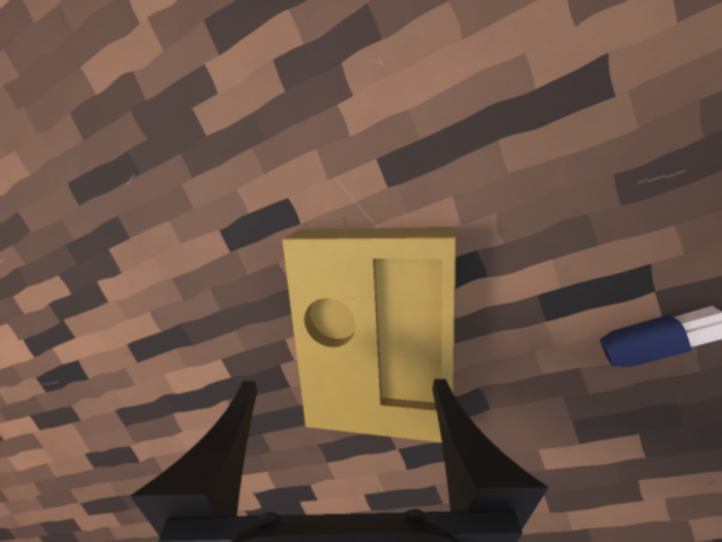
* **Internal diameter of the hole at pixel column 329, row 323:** 26 millimeters
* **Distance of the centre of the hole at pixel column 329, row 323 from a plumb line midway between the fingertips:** 19 millimeters
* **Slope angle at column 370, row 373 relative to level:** 0 deg
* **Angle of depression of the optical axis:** 68 deg
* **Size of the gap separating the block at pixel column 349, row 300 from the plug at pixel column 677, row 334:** 65 millimeters
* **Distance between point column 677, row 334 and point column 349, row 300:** 138 millimeters
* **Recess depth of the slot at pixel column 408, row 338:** 6 millimeters
